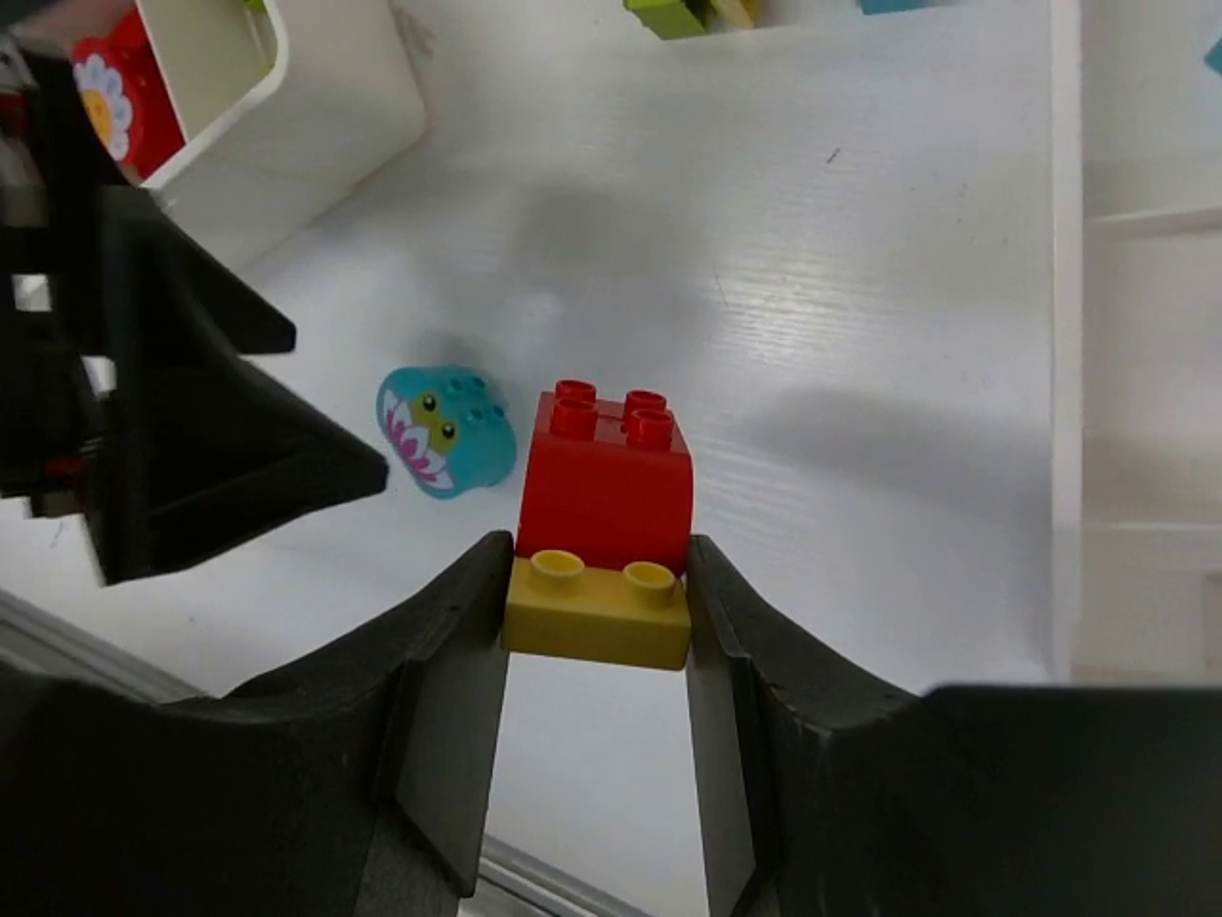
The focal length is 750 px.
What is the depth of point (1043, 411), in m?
0.254
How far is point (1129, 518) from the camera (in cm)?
24.5
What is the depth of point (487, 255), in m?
0.339
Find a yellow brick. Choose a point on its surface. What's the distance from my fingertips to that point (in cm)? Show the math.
Where the fingertips would meet: at (598, 549), depth ≈ 14.9 cm
Yellow brick: at (569, 610), depth ≈ 12.2 cm
Forward = object depth - fingertip depth = 12.2 - 14.9 = -2.7 cm
Right of the fingertips ≈ -0.4 cm
Down from the fingertips ≈ 0.6 cm
Distance = √(forward² + right² + down²) = √((-2.7)² + (-0.4)² + 0.6²) = 2.8 cm
